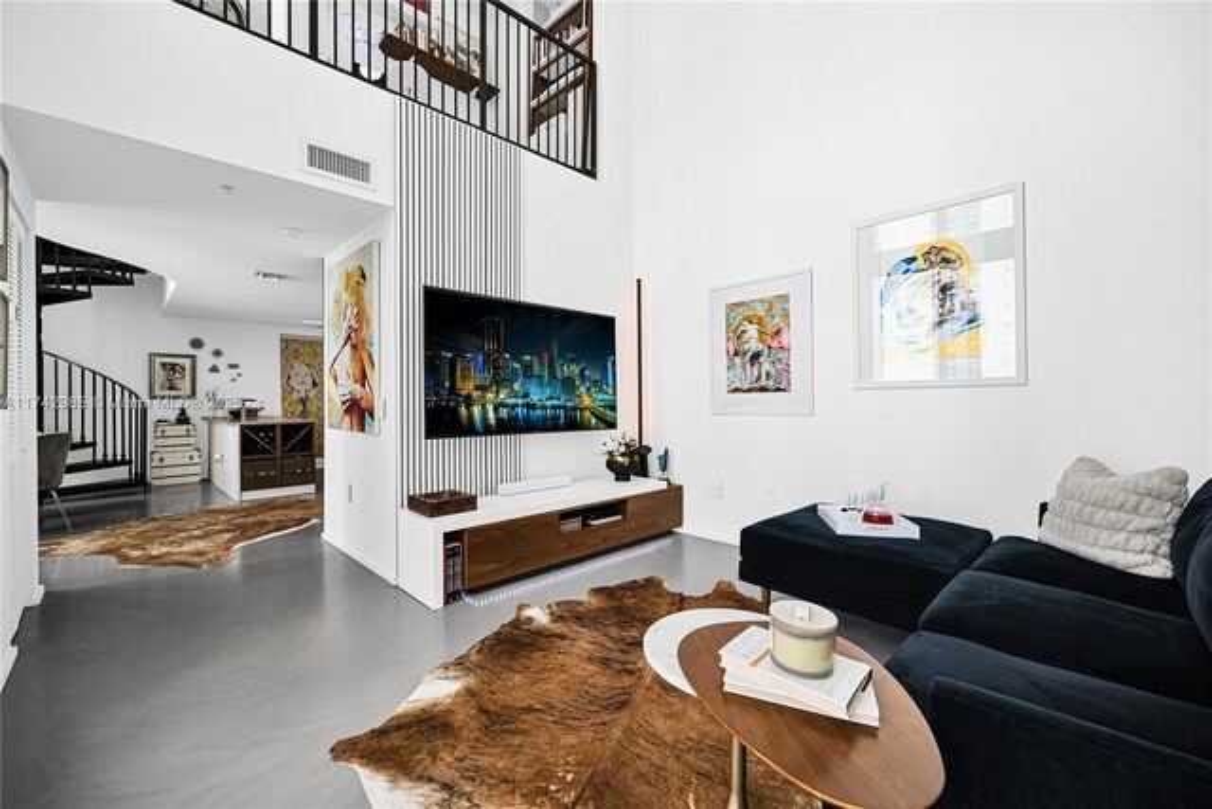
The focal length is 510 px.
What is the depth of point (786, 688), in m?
1.096
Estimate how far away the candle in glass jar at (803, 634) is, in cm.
109.9
